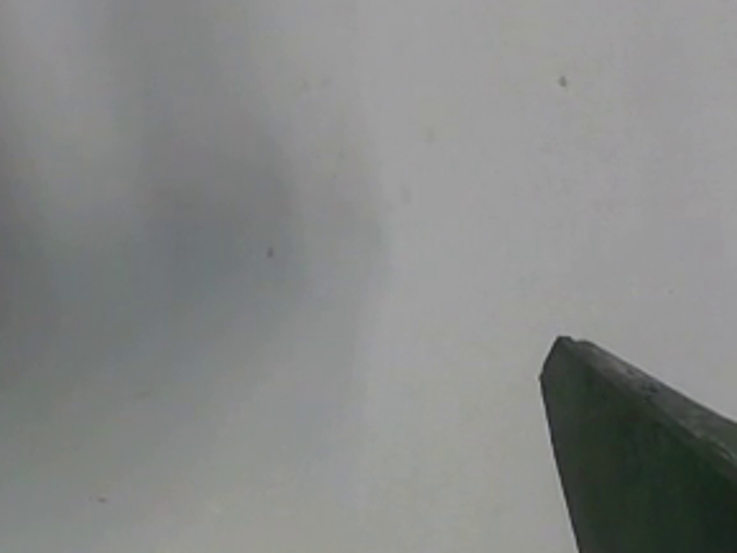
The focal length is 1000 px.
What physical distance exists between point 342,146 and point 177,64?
0.118 feet

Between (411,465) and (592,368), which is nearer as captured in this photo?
(592,368)

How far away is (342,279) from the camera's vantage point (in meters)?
0.186

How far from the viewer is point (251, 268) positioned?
175 millimetres

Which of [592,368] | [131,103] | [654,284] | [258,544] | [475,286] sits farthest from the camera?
[654,284]

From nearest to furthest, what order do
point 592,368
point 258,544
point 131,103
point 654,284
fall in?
point 592,368 < point 131,103 < point 258,544 < point 654,284

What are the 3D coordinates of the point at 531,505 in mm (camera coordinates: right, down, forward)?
(35, 50, 224)

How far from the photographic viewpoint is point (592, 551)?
134mm

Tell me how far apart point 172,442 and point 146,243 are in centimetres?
3.5

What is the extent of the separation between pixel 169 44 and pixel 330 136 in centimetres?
3.5

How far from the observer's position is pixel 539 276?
0.215 m

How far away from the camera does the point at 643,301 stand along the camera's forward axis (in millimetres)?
235

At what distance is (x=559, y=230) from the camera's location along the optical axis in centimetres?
21.7

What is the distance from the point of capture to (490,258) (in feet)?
0.678

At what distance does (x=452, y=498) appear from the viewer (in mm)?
210

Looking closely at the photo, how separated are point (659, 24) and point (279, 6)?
0.097m

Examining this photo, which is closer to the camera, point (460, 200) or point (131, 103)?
point (131, 103)

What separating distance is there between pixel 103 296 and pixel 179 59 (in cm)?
4.1

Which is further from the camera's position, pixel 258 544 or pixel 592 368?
pixel 258 544

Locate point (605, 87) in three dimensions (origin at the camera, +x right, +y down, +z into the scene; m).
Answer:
(0.051, -0.041, 0.219)

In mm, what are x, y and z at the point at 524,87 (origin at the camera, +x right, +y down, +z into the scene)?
(31, -39, 205)

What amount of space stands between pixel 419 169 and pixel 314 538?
0.240 ft

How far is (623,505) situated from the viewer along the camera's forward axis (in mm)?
122
